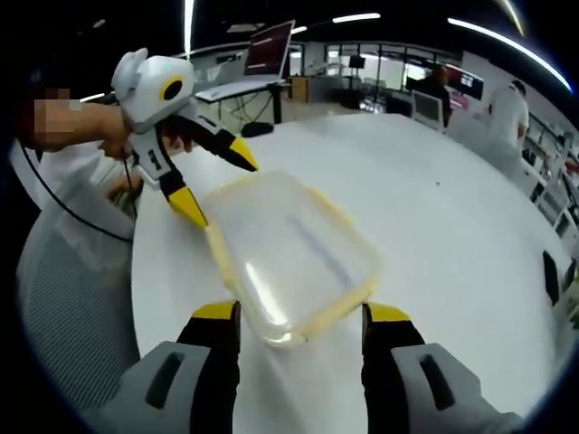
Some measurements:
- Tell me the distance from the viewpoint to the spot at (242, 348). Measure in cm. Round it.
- The camera is 15 centimeters from the spot at (242, 348).
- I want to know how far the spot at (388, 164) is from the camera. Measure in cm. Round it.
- Its depth is about 39 centimeters.
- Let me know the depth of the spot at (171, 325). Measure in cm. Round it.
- That's 15 centimeters.
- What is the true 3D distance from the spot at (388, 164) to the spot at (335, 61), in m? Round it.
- Approximately 5.22 meters.
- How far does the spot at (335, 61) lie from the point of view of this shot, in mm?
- It's 3650 millimeters away.
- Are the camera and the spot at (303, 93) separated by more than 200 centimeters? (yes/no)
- yes
